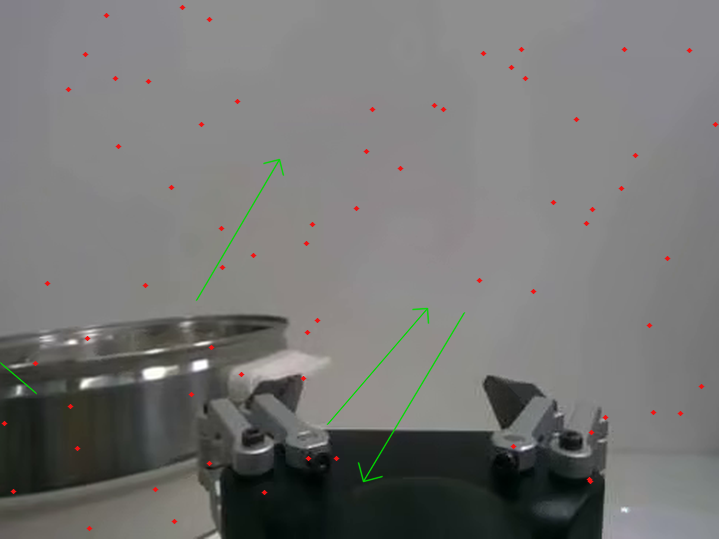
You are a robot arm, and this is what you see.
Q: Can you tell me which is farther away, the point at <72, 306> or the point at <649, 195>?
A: It's the point at <72, 306>.
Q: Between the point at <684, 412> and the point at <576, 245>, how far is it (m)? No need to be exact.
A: ~0.25 m
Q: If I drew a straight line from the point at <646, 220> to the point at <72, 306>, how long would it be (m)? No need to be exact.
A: approx 0.87 m
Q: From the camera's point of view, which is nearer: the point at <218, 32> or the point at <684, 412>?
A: The point at <684, 412>, I think.
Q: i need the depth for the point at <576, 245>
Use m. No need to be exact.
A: 0.60 m or so.
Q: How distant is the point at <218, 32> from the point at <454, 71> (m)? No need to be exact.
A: That's roughly 0.35 m.
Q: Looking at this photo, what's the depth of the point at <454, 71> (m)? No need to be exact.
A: 0.63 m, roughly.
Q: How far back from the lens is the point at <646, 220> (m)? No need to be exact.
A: That's 0.58 m.
